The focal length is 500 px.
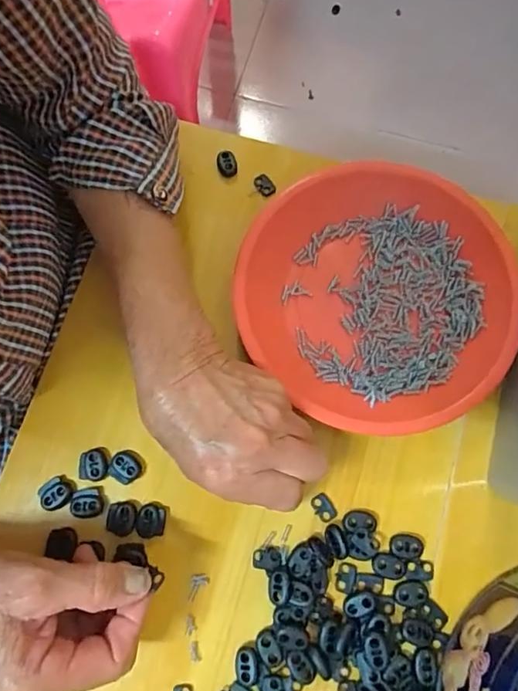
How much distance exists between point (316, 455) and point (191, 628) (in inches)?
5.49

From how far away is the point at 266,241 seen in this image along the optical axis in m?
0.361

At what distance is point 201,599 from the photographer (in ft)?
1.049

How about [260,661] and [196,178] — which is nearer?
[260,661]

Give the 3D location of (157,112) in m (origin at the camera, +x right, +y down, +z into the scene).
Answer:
(-0.067, -0.153, 0.327)

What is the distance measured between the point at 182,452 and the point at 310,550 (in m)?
0.110

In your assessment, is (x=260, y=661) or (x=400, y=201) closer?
(x=260, y=661)

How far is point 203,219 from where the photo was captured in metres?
0.398

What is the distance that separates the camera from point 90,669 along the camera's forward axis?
0.820ft

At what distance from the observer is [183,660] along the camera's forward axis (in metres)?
0.311

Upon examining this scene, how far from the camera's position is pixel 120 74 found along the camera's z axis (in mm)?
320

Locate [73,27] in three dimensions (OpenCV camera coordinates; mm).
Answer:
(-98, -169, 265)

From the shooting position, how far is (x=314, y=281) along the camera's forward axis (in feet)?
1.209

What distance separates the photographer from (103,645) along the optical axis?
0.854ft

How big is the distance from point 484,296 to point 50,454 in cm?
32.7

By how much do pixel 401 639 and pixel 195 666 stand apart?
0.429 ft

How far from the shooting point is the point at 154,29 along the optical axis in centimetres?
65.2

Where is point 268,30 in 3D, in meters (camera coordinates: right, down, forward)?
(0.019, -0.634, 1.006)

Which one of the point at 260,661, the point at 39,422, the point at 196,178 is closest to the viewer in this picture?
the point at 260,661

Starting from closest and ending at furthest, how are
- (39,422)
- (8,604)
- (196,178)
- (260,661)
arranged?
1. (8,604)
2. (260,661)
3. (39,422)
4. (196,178)

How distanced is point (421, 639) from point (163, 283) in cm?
27.2

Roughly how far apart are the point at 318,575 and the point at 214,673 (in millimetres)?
88

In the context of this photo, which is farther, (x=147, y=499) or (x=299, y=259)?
(x=299, y=259)
